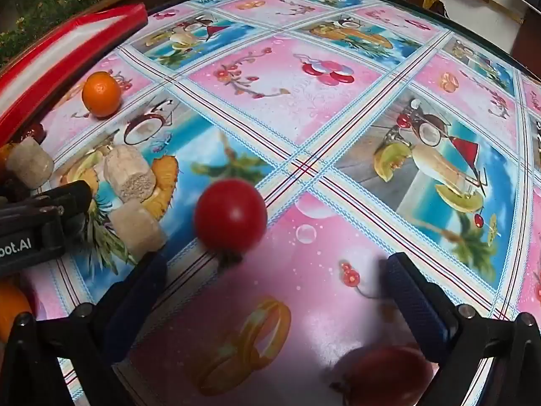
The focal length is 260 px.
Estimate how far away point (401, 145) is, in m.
0.152
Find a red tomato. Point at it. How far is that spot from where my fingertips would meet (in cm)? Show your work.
Where the fingertips would meet: pixel (276, 254), depth ≈ 12.9 cm
Red tomato: pixel (230, 212), depth ≈ 9.7 cm
Forward = object depth - fingertip depth = 9.7 - 12.9 = -3.2 cm
Right of the fingertips ≈ -1.8 cm
Down from the fingertips ≈ -2.5 cm
Distance = sqrt(forward^2 + right^2 + down^2) = sqrt((-3.2)^2 + (-1.8)^2 + (-2.5)^2) = 4.4 cm
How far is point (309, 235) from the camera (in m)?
0.117
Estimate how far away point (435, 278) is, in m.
0.102
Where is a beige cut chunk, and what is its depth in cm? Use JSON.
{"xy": [127, 172], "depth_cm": 11.2}
